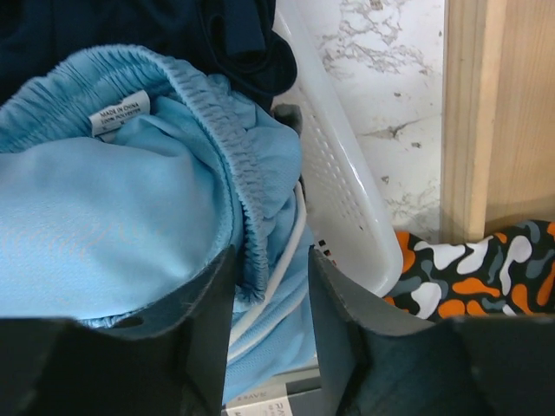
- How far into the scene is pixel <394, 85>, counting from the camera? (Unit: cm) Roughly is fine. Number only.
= 31
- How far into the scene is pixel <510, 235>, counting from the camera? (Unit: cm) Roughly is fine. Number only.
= 34
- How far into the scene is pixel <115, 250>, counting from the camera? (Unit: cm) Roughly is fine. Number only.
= 13
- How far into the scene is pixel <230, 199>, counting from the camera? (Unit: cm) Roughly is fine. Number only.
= 15
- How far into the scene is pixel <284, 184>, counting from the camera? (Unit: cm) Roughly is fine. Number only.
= 16
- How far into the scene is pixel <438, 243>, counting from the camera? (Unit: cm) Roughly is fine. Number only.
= 40
